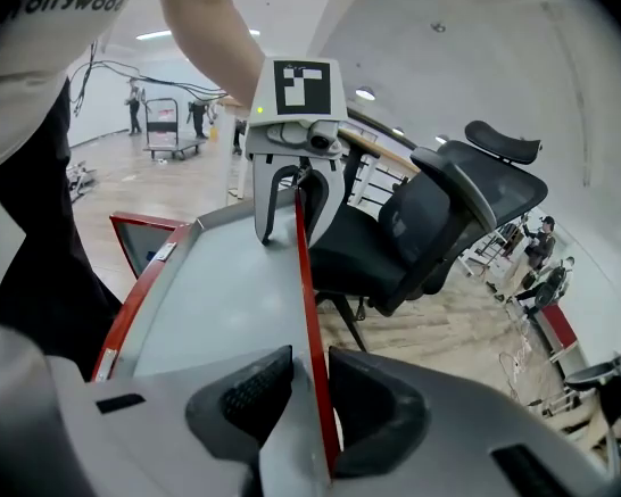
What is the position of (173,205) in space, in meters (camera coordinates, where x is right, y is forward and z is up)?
(-1.084, 1.149, 0.363)

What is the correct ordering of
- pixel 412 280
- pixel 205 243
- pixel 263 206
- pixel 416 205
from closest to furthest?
pixel 263 206 → pixel 205 243 → pixel 412 280 → pixel 416 205

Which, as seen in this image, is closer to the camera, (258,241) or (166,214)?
(258,241)

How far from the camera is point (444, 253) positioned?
288mm

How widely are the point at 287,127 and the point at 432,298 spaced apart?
164.0 centimetres

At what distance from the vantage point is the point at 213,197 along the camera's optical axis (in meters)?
1.40

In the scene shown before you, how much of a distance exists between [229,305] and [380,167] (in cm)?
199.9

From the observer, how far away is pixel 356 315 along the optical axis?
675 millimetres

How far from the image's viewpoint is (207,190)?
1461 mm

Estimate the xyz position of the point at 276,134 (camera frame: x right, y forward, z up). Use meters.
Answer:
(-0.035, 0.166, 0.121)

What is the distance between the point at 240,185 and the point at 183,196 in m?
0.51

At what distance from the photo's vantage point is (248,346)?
114mm

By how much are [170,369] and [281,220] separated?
8.45 inches

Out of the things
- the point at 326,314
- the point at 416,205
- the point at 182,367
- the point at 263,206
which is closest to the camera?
the point at 182,367

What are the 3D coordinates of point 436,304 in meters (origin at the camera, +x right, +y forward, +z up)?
(1.063, 1.220, -0.452)

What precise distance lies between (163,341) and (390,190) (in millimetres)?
2231

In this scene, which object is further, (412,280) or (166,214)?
(166,214)

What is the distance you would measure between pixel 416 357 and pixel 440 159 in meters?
1.05

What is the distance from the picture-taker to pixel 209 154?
7.818ft

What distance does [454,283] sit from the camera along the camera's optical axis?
1.64 metres

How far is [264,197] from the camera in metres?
0.18

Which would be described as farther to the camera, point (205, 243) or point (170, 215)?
point (170, 215)

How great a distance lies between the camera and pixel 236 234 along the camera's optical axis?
24.2 centimetres
